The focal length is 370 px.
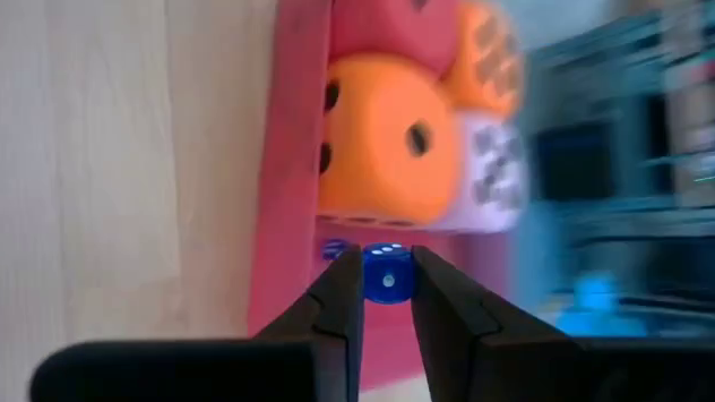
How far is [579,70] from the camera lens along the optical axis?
284.3 centimetres

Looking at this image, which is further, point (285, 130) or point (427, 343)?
point (285, 130)

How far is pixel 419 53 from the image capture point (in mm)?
206

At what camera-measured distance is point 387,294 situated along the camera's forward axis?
0.317 ft

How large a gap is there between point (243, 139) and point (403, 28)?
10.8 cm

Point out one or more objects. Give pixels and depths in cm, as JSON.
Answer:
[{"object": "tiny blue die", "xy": [387, 275], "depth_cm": 9.7}]

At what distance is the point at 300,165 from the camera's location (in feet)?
0.604

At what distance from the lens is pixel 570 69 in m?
2.883

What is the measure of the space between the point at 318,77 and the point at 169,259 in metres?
0.117

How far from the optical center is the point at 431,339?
3.27 inches

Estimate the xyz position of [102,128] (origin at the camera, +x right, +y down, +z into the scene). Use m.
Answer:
(-0.116, -0.033, 0.164)

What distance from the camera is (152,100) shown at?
0.180 meters

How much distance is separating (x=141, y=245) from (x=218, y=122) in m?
0.076

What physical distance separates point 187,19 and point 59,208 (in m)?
0.114

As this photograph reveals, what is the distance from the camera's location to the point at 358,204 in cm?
18.5

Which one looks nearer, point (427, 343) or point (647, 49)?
point (427, 343)

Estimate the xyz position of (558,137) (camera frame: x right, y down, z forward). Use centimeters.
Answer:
(149.3, -47.1, 272.8)

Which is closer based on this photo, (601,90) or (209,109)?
(209,109)
